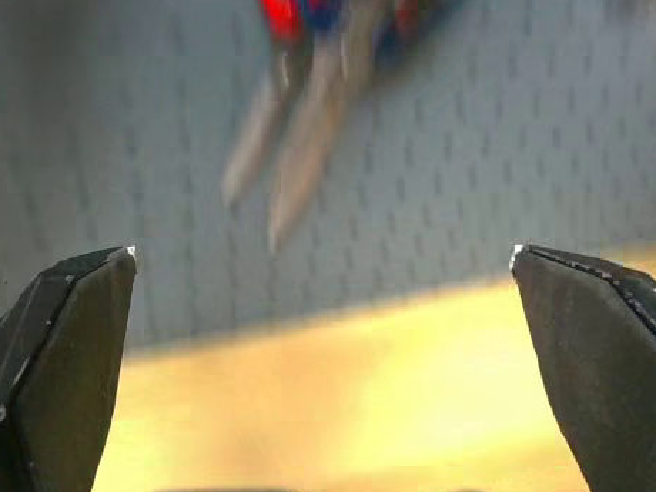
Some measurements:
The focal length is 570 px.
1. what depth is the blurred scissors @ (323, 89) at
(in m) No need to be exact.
0.26 meters
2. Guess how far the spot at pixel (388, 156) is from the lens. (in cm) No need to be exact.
31 centimeters
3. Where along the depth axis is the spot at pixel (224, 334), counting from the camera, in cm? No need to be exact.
36 centimeters
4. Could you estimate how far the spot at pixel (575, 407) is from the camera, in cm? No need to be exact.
9 centimeters
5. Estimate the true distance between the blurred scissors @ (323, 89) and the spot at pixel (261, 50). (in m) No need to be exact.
0.04 meters
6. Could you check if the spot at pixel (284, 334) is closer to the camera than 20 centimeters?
No
